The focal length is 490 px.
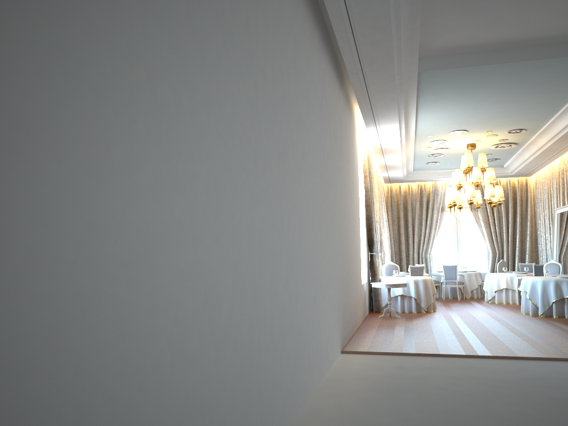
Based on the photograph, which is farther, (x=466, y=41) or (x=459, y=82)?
(x=459, y=82)

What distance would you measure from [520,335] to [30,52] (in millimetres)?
8664

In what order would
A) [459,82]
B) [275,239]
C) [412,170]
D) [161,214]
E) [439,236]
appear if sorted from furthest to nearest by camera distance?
[439,236] > [412,170] > [459,82] > [275,239] > [161,214]

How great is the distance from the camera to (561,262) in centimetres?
1318

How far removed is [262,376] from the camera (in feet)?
11.0

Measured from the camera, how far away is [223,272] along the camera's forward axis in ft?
8.94

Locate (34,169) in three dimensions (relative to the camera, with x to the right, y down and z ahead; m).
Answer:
(-0.69, -0.12, 1.36)

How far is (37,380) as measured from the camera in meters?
1.35

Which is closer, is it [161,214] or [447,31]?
[161,214]

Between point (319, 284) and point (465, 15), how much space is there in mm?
4142

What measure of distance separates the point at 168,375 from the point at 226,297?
2.40ft

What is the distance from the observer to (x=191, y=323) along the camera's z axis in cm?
230

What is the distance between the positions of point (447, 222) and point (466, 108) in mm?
14997

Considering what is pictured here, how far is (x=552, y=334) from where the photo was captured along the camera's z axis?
8360 millimetres

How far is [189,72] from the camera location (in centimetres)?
238

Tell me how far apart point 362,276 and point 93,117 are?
35.1ft

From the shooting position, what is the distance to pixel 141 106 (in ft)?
6.33

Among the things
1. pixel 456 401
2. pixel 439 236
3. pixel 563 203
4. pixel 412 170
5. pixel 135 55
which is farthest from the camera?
pixel 439 236

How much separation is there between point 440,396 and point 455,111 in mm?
6900

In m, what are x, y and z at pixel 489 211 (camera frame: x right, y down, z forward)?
(7.19, -0.07, 17.20)

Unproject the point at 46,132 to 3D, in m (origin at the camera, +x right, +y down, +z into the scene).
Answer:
(-0.68, -0.23, 1.42)

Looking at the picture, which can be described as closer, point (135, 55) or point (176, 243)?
point (135, 55)

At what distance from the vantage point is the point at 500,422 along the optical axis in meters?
4.06
